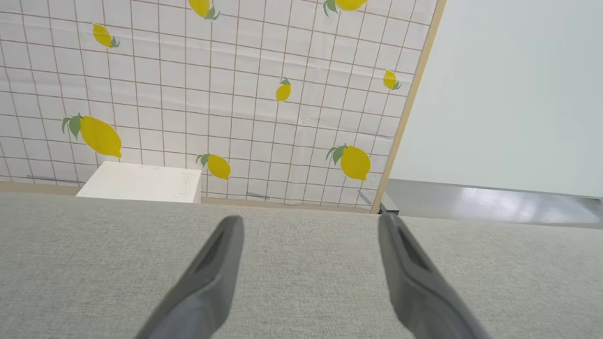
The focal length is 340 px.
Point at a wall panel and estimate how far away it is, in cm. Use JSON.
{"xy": [130, 68], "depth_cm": 67.5}
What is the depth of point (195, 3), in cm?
62.9
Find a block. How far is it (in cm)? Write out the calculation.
Pixel: (141, 183)
Endpoints: (88, 178), (199, 186)
Size in pixels = √((199 − 88)² + (186 − 178)²) = 111 px
Physical size ≈ 23.0 cm
Depth = focal length × physical size / size in pixels = 340 × 23.0 / 111 = 70.5 cm
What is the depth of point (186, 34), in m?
0.654
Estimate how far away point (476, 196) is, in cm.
119.3
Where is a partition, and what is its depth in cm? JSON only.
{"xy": [549, 68], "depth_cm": 96.3}
